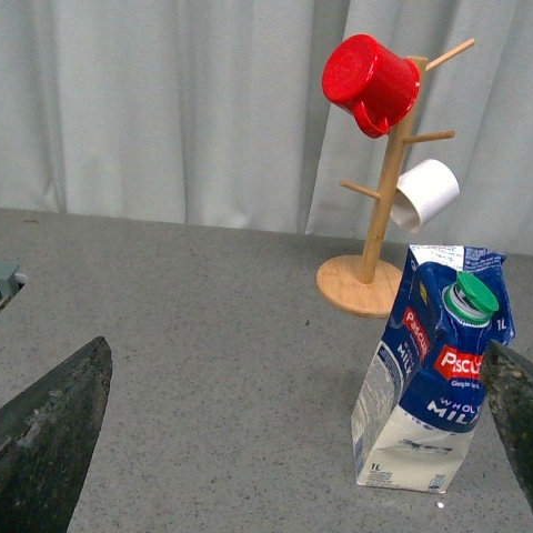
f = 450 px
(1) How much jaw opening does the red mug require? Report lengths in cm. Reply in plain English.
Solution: A grasp on the red mug requires a jaw opening of about 9.4cm.
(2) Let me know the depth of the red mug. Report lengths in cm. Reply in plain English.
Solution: The red mug sits 40.0cm from the camera.
